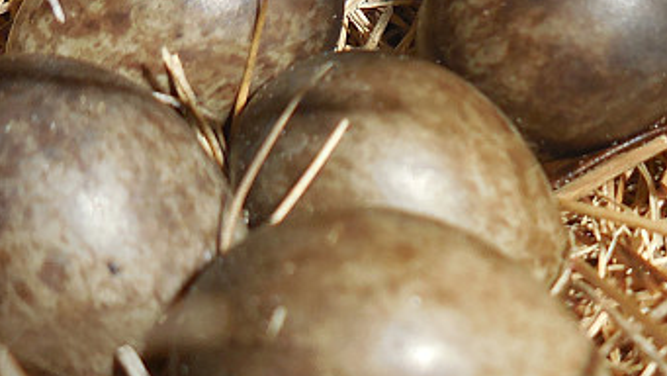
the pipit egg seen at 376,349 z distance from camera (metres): 0.063
